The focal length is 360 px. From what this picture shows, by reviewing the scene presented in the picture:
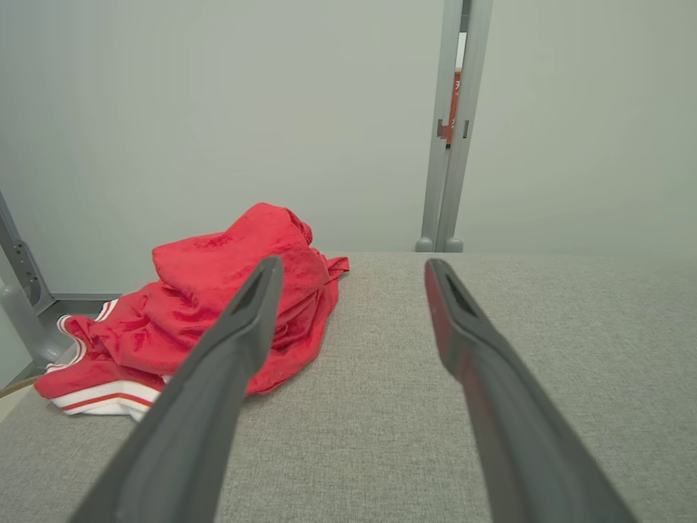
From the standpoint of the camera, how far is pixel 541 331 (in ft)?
1.121

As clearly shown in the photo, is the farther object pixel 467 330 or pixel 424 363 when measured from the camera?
pixel 424 363

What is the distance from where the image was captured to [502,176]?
734 millimetres

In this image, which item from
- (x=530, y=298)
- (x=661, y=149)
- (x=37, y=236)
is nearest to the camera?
(x=530, y=298)

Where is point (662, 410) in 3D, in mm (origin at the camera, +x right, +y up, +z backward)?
(239, -114, -267)

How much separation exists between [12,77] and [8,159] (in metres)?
0.181

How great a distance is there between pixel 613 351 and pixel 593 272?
0.168m

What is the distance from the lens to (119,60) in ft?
2.052

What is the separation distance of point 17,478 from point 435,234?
74.7cm

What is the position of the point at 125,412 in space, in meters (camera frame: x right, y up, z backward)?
(-0.172, -0.118, -0.268)

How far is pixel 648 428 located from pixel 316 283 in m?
0.273

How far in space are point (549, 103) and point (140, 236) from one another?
2.984 feet

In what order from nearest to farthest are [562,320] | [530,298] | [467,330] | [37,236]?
[467,330] → [562,320] → [530,298] → [37,236]

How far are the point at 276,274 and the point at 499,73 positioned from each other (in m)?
0.711

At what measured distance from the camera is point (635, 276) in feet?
1.457

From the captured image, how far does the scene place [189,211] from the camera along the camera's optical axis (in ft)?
2.548

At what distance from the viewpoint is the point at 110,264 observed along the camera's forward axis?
844 mm

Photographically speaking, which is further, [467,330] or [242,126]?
[242,126]

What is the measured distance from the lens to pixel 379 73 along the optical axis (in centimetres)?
64.2

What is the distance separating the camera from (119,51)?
618 mm

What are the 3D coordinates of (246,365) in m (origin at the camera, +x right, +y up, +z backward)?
(-0.023, -0.023, -0.080)

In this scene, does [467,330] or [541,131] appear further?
[541,131]

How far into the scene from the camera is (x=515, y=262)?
1.551ft
